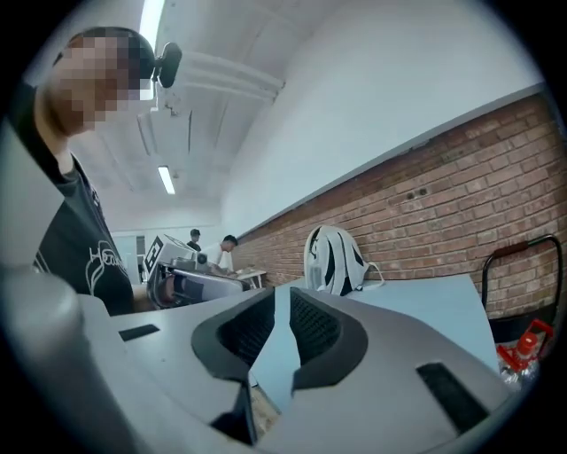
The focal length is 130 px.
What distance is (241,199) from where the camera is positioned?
236.0 centimetres

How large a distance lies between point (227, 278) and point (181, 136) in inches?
112.05

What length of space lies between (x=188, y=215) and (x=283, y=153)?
154.32 inches

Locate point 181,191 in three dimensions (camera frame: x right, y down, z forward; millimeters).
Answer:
(-3158, -1032, 3467)

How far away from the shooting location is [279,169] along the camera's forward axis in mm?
1295

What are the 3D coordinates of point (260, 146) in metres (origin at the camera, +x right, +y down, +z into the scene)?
(-0.305, -1.041, 1.628)

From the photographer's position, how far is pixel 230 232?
3260 mm

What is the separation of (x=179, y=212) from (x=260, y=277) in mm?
3535

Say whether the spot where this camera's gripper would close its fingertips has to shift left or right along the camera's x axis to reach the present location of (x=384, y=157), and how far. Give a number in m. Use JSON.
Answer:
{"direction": "right", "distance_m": 0.546}

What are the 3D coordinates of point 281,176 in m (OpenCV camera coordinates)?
(-0.025, -0.472, 1.280)

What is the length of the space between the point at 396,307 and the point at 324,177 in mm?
826

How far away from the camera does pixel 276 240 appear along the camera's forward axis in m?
1.709

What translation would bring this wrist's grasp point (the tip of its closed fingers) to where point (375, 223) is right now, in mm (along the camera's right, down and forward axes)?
(567, -57, 621)

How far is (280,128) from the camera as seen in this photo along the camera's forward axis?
1237 millimetres

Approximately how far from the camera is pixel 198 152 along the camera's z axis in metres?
2.262

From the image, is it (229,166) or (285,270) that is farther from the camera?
(229,166)

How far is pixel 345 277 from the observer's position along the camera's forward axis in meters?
0.652

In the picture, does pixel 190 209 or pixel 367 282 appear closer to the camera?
pixel 367 282

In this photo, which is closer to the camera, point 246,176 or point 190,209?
point 246,176

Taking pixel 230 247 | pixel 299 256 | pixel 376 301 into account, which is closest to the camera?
pixel 376 301

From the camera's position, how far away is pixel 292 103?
1.048m

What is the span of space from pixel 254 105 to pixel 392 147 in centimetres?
205.0

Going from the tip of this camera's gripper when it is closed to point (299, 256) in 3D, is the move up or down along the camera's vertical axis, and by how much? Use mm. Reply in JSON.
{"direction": "down", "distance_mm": 279}

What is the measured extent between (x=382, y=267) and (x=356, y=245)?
21.4 cm

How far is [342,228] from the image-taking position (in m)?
0.925

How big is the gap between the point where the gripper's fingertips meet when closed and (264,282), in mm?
2147

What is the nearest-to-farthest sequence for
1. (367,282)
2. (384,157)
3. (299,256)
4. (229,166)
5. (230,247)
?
(384,157)
(367,282)
(299,256)
(230,247)
(229,166)
